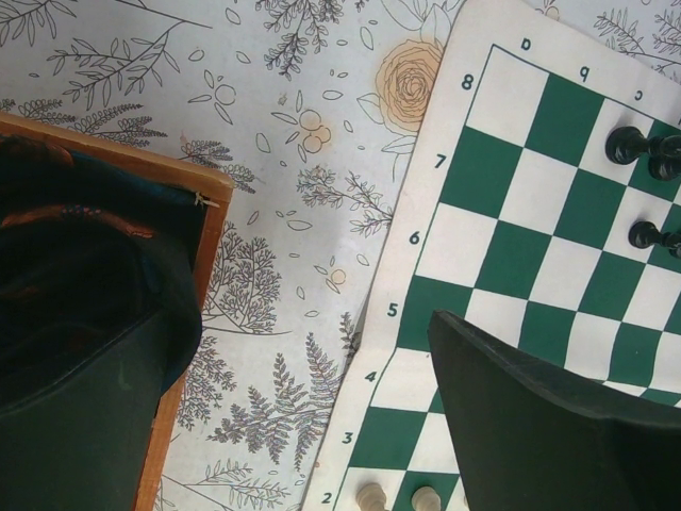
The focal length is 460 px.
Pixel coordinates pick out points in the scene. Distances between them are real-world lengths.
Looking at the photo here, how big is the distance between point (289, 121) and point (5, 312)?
0.410 ft

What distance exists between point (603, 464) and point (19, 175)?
0.129m

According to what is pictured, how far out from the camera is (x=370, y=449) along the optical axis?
0.246 m

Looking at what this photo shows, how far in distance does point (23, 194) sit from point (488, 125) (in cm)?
19.4

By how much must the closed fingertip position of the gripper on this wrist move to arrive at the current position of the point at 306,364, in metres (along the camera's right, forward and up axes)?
(-0.004, 0.074, -0.033)

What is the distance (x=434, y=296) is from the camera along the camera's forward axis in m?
0.235

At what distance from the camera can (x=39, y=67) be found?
0.158 metres

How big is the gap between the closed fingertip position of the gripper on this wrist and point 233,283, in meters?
0.063

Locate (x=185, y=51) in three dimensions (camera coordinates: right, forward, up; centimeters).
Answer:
(-6.0, 17.3, 7.9)

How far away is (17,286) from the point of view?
12.4 centimetres

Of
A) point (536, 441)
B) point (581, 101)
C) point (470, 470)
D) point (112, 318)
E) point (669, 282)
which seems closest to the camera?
point (536, 441)

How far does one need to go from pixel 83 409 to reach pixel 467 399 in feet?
0.289

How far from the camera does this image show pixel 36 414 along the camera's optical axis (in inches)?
2.81

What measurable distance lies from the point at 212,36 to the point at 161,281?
10.1 centimetres

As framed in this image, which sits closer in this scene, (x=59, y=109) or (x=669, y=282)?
(x=59, y=109)

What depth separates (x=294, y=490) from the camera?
238 mm

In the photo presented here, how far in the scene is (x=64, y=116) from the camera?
0.537ft

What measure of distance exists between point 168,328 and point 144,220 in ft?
0.113

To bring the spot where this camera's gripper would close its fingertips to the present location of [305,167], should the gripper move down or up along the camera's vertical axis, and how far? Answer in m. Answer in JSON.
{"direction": "up", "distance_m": 0.059}

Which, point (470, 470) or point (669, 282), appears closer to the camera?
point (470, 470)

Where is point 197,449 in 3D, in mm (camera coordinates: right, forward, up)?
(-69, 214, -94)

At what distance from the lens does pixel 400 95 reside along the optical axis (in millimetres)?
206

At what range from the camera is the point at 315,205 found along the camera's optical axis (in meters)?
0.205

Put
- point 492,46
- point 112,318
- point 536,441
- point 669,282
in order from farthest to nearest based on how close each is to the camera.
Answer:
1. point 669,282
2. point 492,46
3. point 112,318
4. point 536,441

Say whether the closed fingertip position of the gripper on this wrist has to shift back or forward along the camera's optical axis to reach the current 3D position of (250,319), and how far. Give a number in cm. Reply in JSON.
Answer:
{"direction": "forward", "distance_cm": 5.9}

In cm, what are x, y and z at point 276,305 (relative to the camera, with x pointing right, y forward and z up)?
(-3.0, 21.0, -2.3)

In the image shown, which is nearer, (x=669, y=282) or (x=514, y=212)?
(x=514, y=212)
